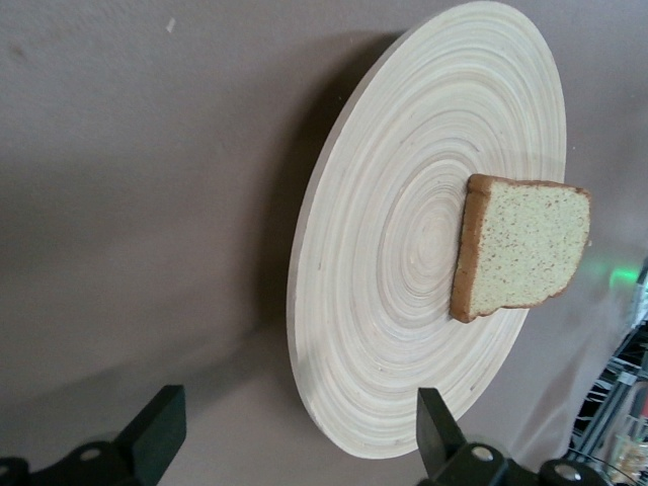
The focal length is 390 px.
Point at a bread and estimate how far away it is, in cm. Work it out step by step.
Location: (524, 232)
Endpoints: (513, 307), (532, 182)
Size in pixels = √((532 − 513)² + (307 − 182)²) = 126 px
Real size ≈ 10.6 cm
Depth = focal length × real size / size in pixels = 390 × 10.6 / 126 = 32.8 cm
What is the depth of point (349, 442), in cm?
23.0
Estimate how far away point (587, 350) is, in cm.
82.5
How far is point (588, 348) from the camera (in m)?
0.83
